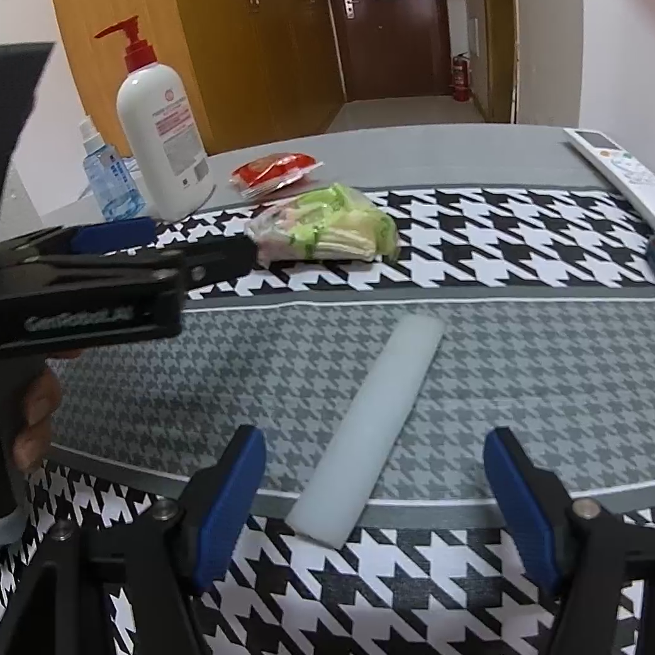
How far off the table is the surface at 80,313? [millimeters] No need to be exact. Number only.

86

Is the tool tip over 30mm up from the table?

no

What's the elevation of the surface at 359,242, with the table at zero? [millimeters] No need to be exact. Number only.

16

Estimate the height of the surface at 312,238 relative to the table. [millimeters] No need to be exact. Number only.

22

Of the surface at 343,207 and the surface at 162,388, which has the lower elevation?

surface at 162,388

